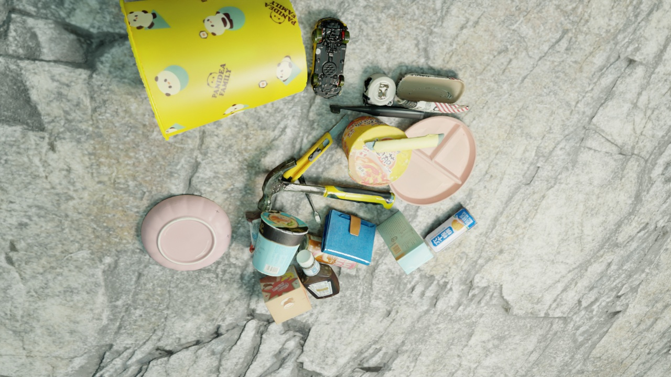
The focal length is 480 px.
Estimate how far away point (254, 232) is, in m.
1.09
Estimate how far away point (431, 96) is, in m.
1.00
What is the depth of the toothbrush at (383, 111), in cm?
104.0
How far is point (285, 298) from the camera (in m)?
1.12
